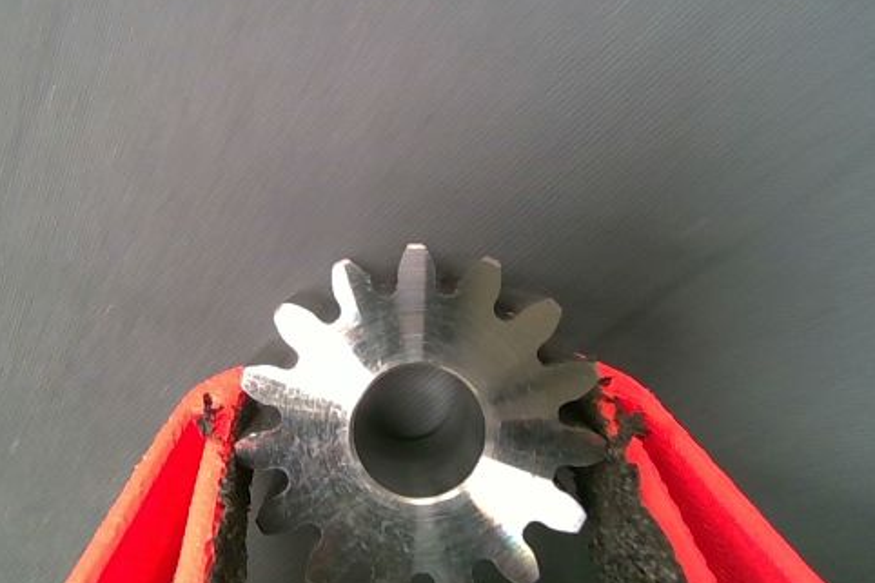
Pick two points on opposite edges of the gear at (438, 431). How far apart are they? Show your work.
True size ≈ 3.7 cm
Edge pixels: (260, 431), (589, 431)
Apparent size = 589 - 260 = 329 px
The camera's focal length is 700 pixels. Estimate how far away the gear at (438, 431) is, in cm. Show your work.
Depth = focal length × true size / apparent size = 700 × 3.7 / 329 = 7.9 cm
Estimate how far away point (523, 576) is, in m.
0.074
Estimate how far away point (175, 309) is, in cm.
10.4
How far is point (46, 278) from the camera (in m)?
0.105
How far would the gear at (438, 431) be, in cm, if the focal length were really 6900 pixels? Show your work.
Depth = focal length × true size / apparent size = 6900 × 3.7 / 329 = 77.6 cm
